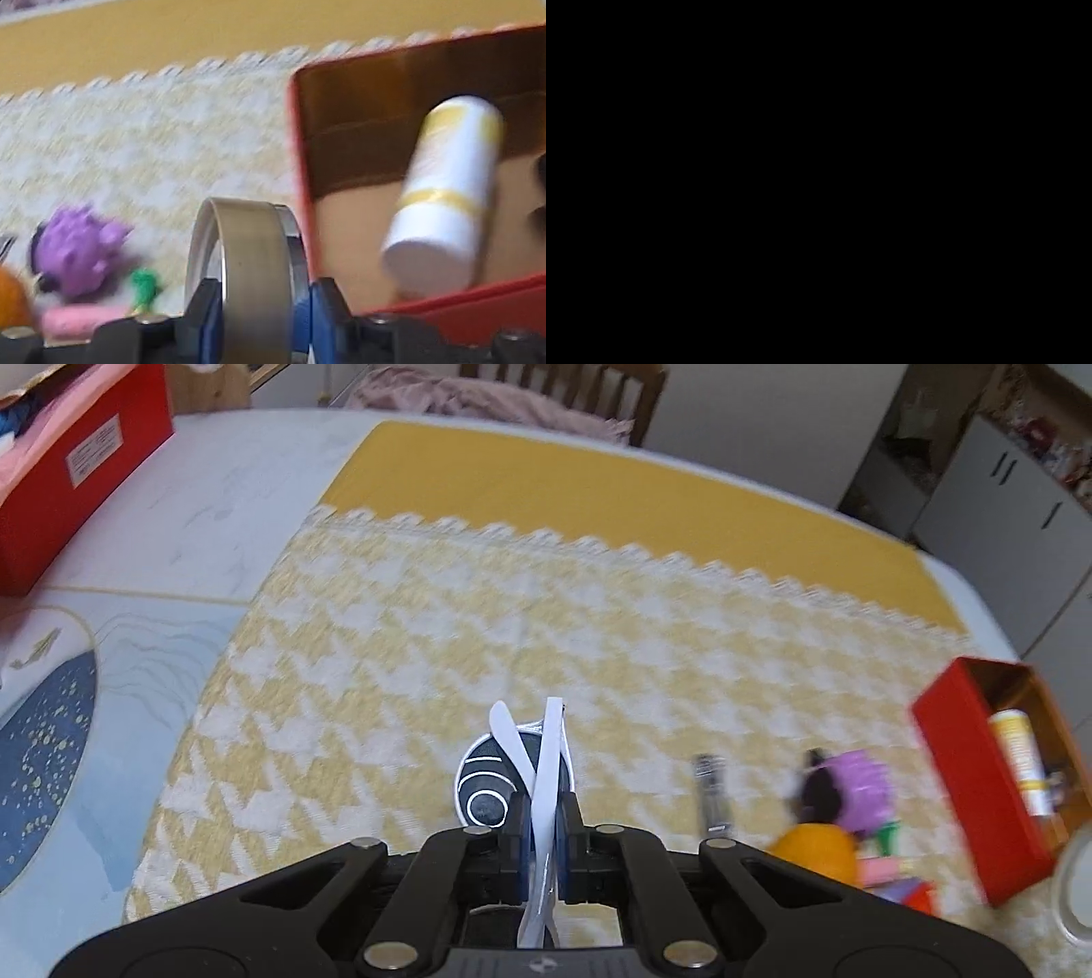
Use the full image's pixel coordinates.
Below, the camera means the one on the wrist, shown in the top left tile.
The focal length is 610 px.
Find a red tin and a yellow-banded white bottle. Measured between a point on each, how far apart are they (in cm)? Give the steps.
Red tin: pixel (528, 303), depth ≈ 22.4 cm
Yellow-banded white bottle: pixel (445, 202), depth ≈ 27.2 cm
Gap across the image ≈ 4.4 cm
Depth gap = 27.2 - 22.4 = 4.8 cm
Straight-line distance = √(gap across the image² + depth gap²) = √(4.4² + 4.8²) = 6.5 cm
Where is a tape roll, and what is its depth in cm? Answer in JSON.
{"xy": [248, 320], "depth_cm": 12.8}
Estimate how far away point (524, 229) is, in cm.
31.1
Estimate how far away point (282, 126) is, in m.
0.427
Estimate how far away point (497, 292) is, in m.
0.220
